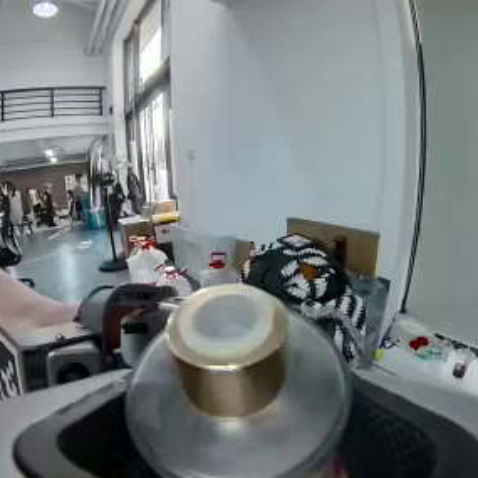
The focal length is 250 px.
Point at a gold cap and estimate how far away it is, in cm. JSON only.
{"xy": [228, 359], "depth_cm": 6.6}
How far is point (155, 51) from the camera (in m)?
3.590
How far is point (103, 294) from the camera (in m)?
0.174
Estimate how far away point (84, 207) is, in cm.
511.5
